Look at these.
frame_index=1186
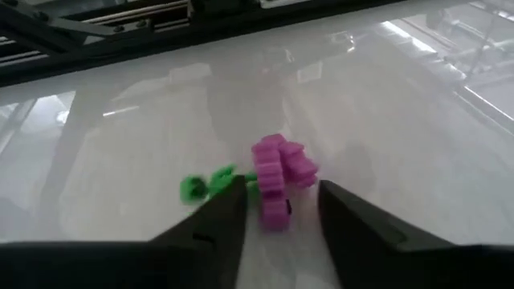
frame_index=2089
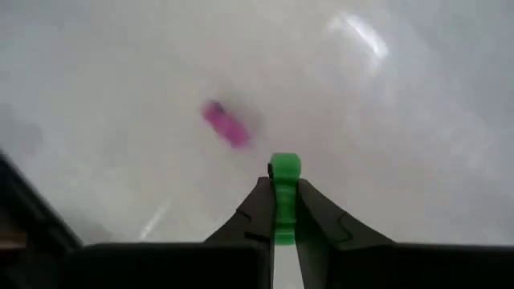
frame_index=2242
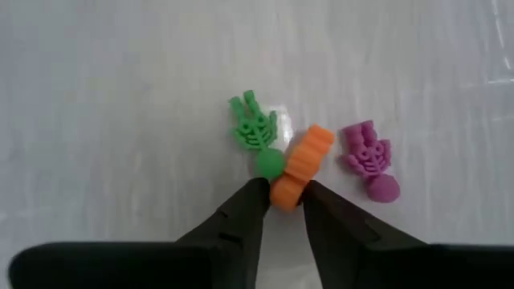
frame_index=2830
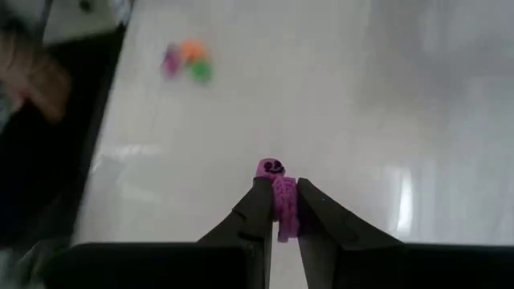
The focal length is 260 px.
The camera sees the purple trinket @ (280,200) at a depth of 0.10 m.
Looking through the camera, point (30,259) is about 0.31 m away.
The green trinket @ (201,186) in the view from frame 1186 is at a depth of 0.13 m.
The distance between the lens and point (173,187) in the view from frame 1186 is 0.13 m.
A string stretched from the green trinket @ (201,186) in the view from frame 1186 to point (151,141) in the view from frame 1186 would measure 0.05 m.
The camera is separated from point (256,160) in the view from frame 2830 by 0.26 m.
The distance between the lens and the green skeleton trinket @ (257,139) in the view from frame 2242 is 0.10 m.
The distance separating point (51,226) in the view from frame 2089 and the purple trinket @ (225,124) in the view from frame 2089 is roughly 0.16 m.
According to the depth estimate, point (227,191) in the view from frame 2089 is 0.17 m from the camera.
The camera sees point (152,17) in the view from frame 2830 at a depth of 0.34 m.
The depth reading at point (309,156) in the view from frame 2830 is 0.25 m.
